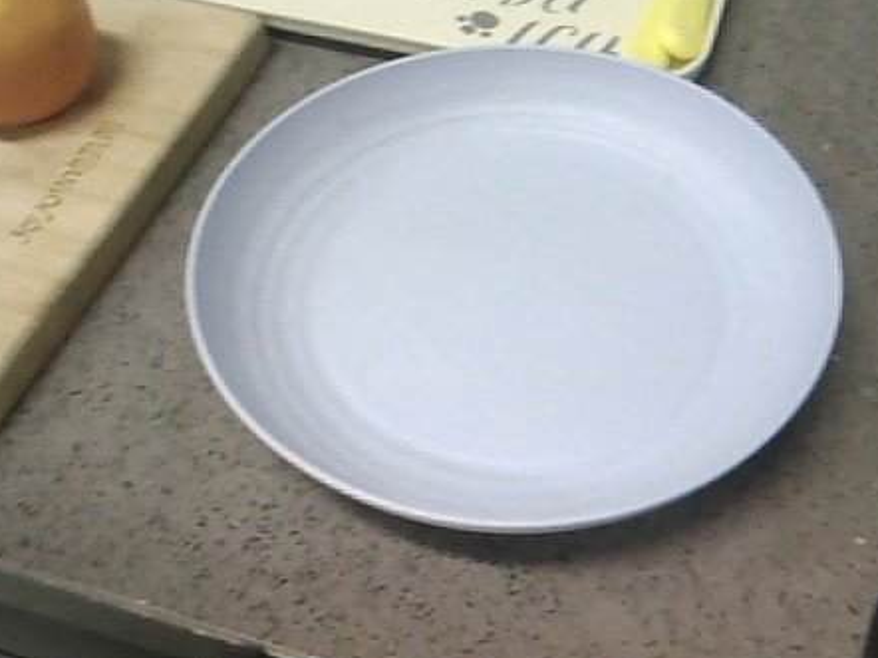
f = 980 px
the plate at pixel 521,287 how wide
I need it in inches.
Somewhere near 8.8 inches.
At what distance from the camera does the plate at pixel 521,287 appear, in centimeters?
Roughly 37.1 centimeters.
